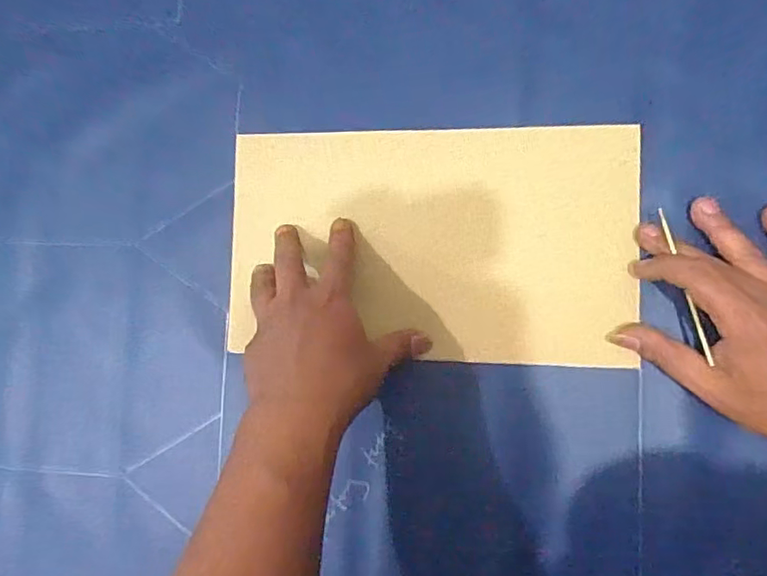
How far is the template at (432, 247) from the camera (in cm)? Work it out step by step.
Endpoints: (232, 245), (637, 245)
True span ≈ 29.9 cm
Apparent span = 637 − 232 = 405 px
Focal length ≈ 560 px
Distance from the camera = focal length × true span ÷ apparent span = 560 × 29.9 ÷ 405 = 41.3 cm
